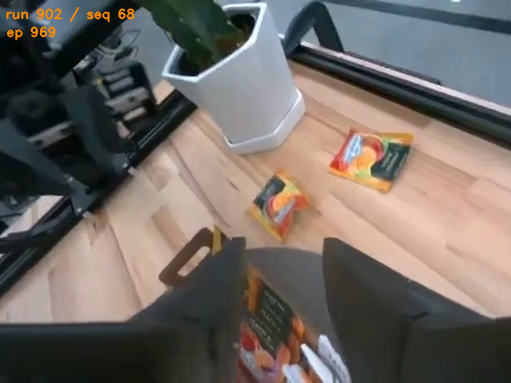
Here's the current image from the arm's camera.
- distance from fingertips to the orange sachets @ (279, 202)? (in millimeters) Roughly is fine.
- about 282 mm
